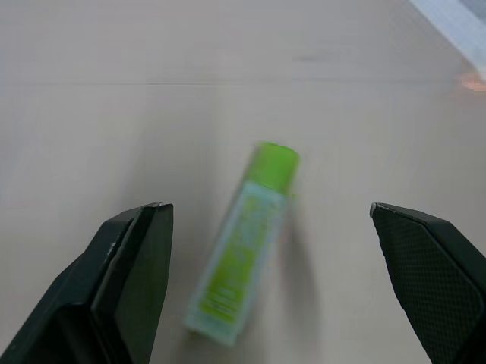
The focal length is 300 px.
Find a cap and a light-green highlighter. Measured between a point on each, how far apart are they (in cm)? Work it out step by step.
Cap: at (274, 164), depth ≈ 18.2 cm
Light-green highlighter: at (220, 303), depth ≈ 13.5 cm
Offset across the image ≈ 7.2 cm
Depth offset = 18.2 - 13.5 = 4.7 cm
Straight-line distance = √(offset across the image² + depth offset²) = √(7.2² + 4.7²) = 8.6 cm
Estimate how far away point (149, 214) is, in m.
0.078
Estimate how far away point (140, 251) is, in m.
0.067
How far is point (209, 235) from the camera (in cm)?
15.7
